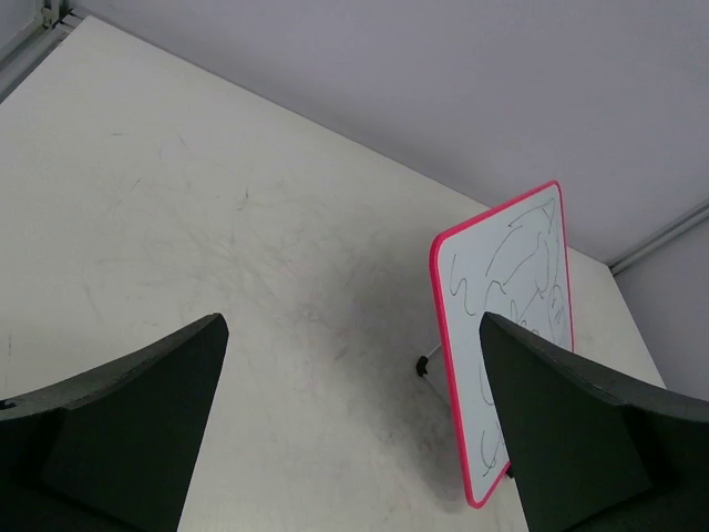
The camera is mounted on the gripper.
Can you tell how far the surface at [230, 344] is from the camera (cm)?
41.8cm
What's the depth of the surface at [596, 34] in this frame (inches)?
24.9in
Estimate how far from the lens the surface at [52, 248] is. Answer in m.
0.384m
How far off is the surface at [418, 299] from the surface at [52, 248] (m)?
0.417m
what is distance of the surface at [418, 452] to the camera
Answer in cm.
45.5cm
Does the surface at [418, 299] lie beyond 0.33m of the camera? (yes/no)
yes
